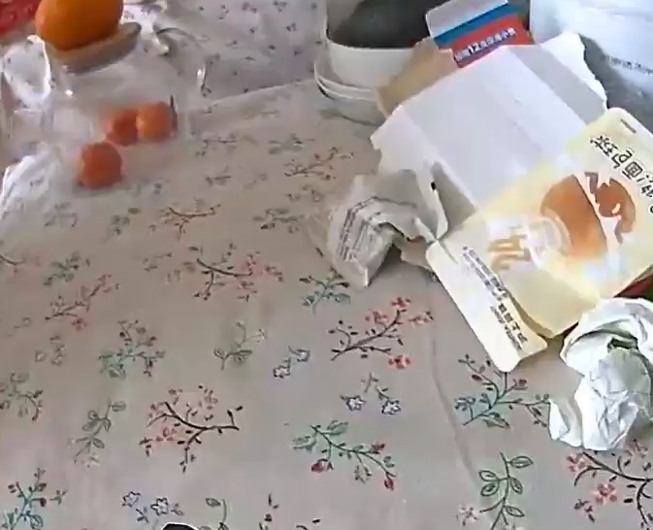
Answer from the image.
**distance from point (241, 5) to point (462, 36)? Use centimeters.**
31.3 cm

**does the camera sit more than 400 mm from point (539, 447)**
no

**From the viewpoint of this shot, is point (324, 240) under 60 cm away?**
yes

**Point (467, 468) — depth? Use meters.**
0.257 m

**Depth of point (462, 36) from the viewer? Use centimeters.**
43.9 cm

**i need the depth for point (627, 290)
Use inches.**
10.7 in

